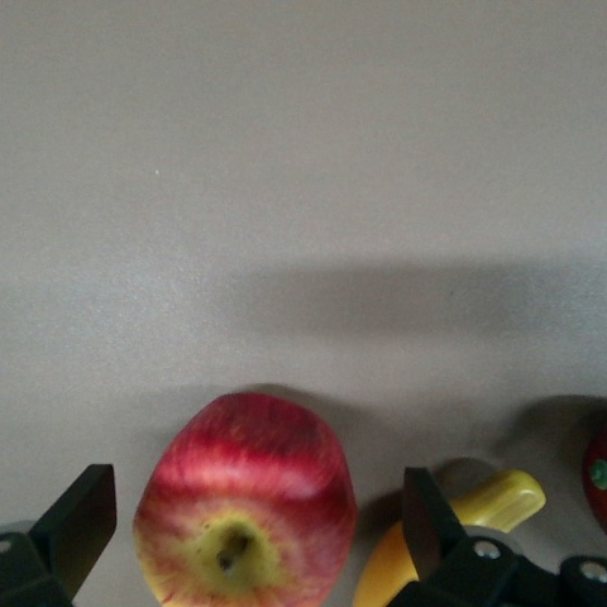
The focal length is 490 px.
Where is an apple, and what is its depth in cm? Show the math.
Position in the image: (244, 519)
Edges: (142, 499), (353, 499)
Size in the image = 353 − 142 = 211 px
Actual size ≈ 6.7 cm
Distance = focal length × actual size / size in the image = 490 × 6.7 / 211 = 15.6 cm
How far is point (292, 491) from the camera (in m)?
0.144
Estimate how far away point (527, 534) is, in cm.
19.4
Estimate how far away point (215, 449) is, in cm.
14.8
